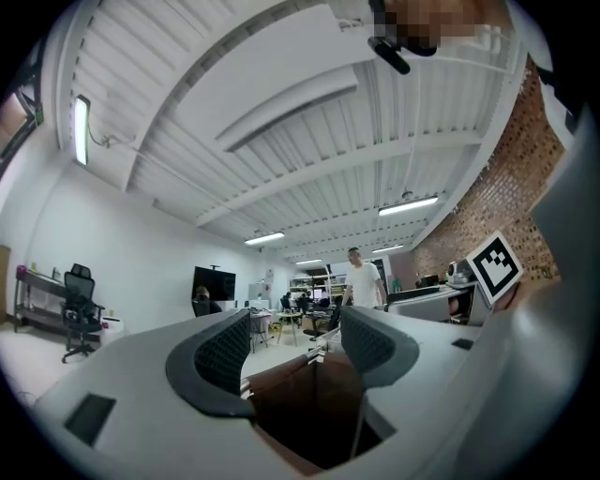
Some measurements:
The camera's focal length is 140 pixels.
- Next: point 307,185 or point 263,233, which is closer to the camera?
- Point 307,185.
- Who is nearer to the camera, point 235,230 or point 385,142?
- Point 385,142.
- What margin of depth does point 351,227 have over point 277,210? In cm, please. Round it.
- Roughly 94 cm.
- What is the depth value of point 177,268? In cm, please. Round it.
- Roughly 266 cm.
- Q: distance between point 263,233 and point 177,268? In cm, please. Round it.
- Roughly 252 cm.
